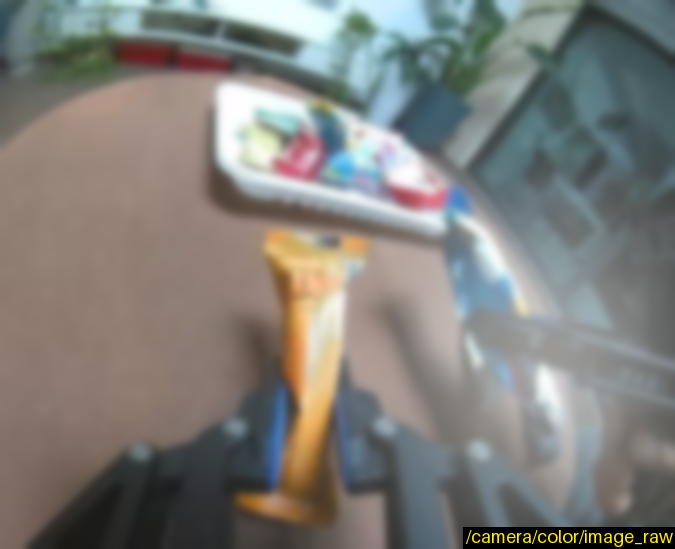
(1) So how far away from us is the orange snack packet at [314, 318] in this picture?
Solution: 100 millimeters.
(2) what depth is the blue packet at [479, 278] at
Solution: 164 millimeters.
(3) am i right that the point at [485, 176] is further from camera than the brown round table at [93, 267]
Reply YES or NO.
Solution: YES.
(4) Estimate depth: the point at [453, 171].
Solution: 2344 millimeters.
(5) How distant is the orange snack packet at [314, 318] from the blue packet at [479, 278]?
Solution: 110 millimeters.
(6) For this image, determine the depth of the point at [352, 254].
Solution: 116 millimeters.
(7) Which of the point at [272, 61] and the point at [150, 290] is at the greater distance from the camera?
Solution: The point at [272, 61].
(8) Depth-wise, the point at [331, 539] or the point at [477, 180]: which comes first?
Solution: The point at [331, 539].
